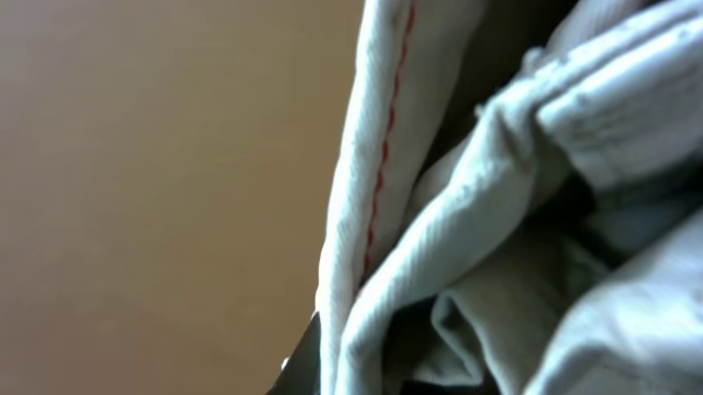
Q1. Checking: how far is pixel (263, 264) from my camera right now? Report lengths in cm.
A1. 30.0

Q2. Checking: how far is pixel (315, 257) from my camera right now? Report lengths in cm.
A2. 30.0

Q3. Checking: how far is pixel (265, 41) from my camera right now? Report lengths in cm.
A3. 22.8

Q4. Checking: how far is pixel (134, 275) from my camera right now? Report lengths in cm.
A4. 29.6

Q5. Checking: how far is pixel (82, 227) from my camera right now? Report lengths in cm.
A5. 27.5

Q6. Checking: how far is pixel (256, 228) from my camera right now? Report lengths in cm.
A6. 28.5

